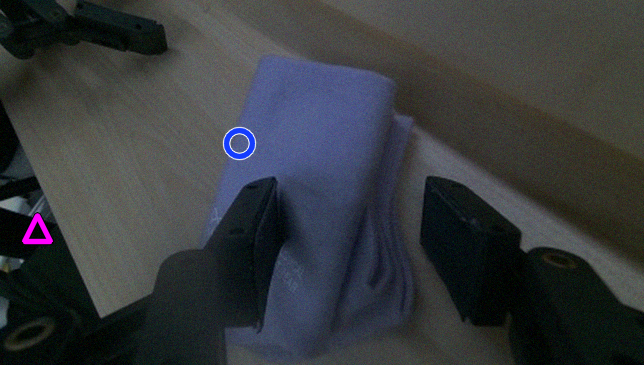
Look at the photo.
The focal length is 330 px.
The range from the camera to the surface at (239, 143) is 12 cm.
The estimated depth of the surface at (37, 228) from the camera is 39 cm.
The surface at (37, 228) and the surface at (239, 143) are 41 cm apart.
